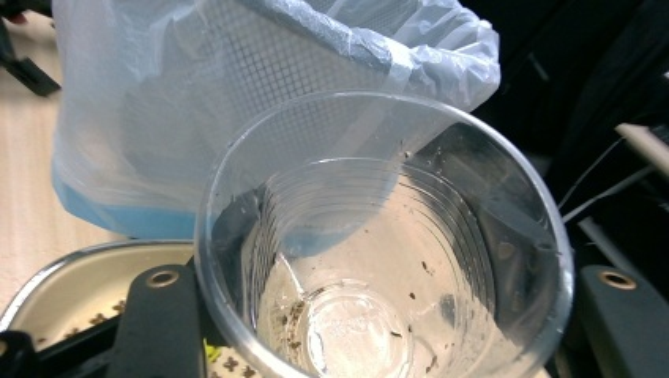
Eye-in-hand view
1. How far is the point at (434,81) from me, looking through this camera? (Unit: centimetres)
13.5
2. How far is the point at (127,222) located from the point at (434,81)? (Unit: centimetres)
17.6
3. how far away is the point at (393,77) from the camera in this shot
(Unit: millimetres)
128
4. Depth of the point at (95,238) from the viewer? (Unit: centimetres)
29.6
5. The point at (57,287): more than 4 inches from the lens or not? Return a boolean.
true
